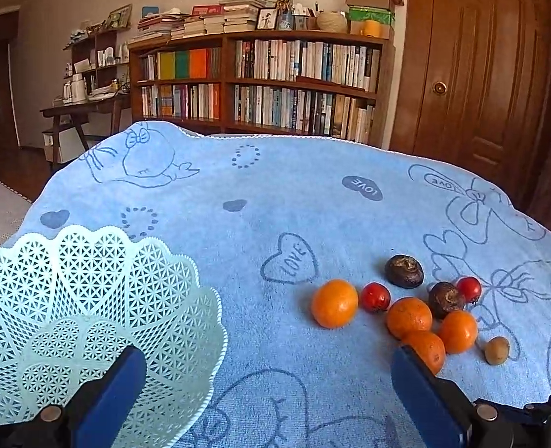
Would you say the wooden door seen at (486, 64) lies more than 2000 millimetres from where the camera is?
no
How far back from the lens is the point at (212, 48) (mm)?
About 1517 millimetres.
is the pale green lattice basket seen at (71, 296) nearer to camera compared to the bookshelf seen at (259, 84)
yes
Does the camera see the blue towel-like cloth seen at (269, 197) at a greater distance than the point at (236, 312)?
yes
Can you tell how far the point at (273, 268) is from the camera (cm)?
29.3 centimetres or so.
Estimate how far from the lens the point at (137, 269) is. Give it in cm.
The point at (137, 269) sits about 23.6 centimetres away.
